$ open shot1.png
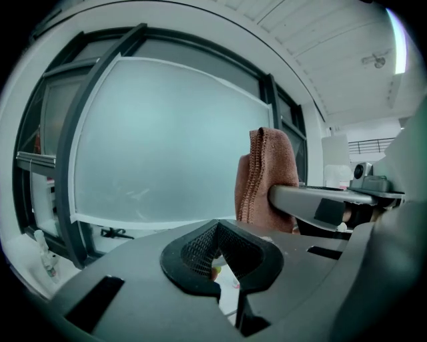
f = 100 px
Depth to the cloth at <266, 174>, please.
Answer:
About 9.9 cm.
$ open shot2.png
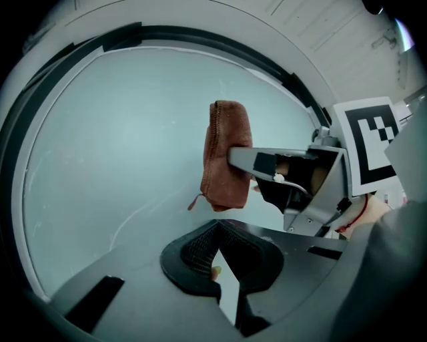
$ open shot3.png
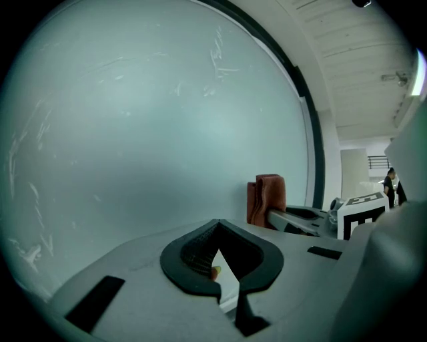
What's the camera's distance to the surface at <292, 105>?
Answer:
About 44.0 cm.
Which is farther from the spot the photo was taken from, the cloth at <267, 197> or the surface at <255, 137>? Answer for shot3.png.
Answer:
The surface at <255, 137>.
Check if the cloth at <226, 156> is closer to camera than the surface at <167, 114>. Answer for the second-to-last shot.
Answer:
Yes.
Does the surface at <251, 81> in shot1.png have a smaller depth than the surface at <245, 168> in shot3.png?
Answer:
No.
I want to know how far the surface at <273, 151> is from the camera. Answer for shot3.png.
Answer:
About 26.3 cm.
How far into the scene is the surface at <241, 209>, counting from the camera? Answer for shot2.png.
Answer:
About 21.5 cm.
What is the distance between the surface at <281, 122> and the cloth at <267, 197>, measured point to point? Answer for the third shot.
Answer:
About 30.8 cm.
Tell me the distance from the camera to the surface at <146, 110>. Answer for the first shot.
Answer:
About 52.2 cm.
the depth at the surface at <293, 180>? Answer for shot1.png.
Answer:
About 9.5 cm.
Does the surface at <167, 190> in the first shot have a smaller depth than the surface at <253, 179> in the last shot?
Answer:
No.
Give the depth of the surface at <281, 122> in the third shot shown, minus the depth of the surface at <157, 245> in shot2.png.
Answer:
16.6 cm.
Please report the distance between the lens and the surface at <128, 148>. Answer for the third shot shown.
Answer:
About 9.3 cm.
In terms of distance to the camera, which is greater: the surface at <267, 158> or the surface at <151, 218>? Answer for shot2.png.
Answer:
The surface at <151, 218>.
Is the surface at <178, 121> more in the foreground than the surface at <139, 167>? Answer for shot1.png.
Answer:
No.
